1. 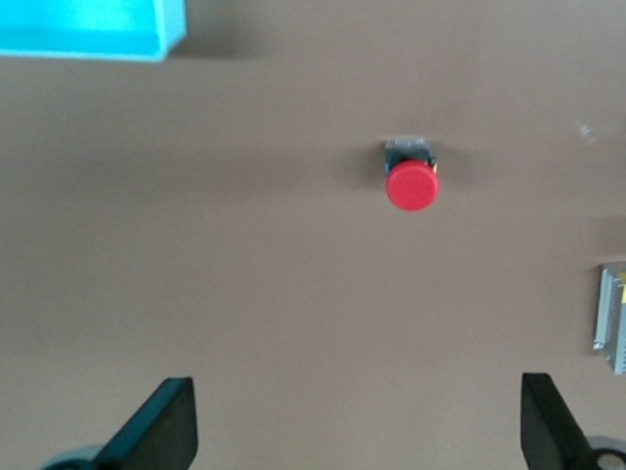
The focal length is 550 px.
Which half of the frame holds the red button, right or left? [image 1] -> Right
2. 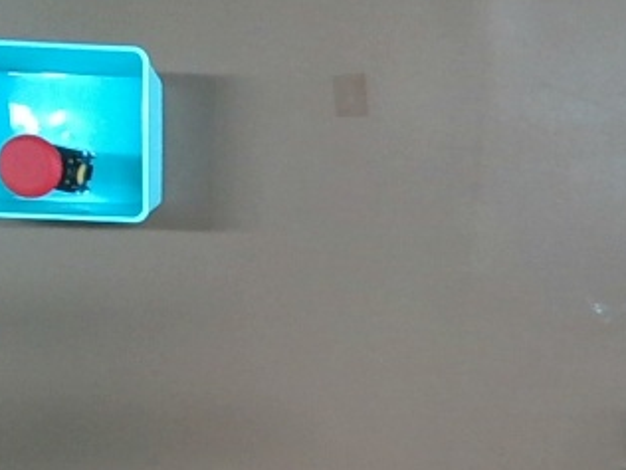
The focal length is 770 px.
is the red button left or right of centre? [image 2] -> Left
